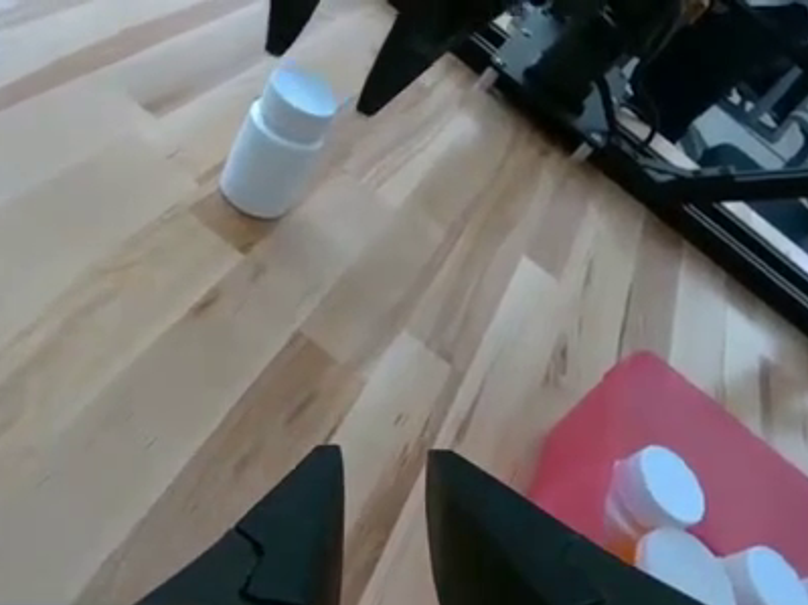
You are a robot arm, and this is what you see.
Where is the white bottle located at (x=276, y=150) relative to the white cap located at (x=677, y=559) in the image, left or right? left
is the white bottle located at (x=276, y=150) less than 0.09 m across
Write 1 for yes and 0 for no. 1
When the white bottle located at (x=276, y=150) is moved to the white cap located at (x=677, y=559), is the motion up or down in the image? down
